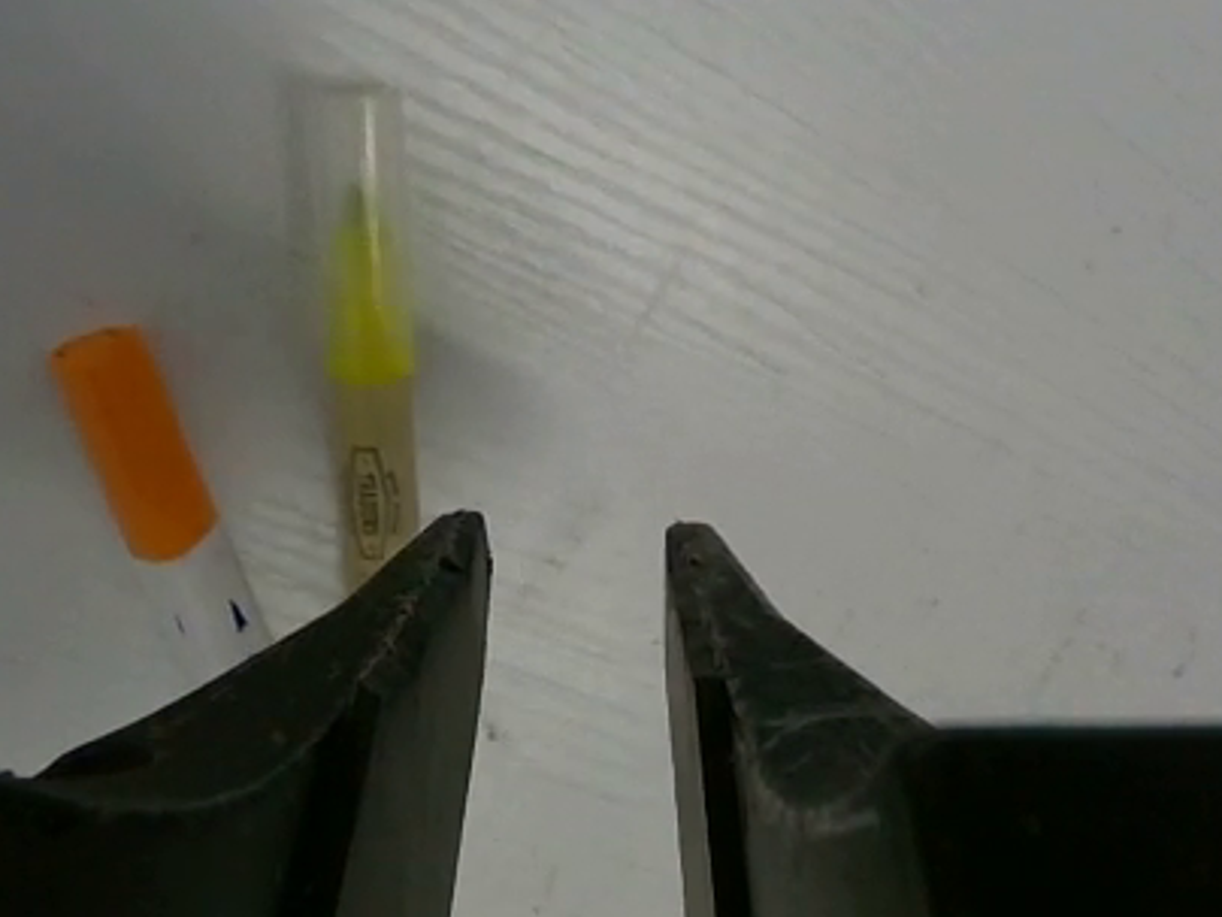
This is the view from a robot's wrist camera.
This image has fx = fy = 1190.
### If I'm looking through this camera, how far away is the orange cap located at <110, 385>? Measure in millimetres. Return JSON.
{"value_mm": 155}

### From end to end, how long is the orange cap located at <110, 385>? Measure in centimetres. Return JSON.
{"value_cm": 3.2}

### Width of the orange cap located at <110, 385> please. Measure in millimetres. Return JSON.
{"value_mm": 12}

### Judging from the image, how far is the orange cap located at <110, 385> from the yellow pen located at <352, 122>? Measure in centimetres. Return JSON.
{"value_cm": 4.7}

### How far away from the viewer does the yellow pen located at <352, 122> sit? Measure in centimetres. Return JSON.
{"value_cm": 15.8}

